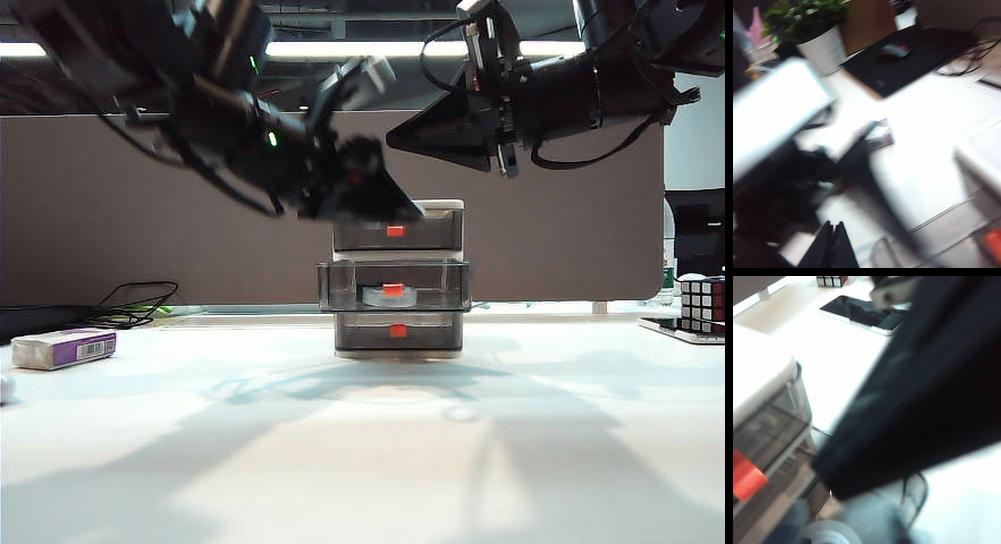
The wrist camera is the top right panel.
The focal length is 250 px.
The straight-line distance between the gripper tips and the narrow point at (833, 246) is 0.7cm.
